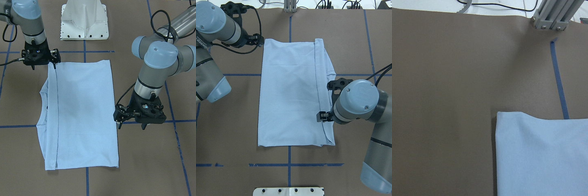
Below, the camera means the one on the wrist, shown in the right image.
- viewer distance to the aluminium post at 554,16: 14.7in
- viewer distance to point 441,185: 10.3in
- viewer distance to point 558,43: 15.6in
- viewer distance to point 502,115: 12.4in
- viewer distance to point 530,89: 13.6in
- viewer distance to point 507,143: 11.7in
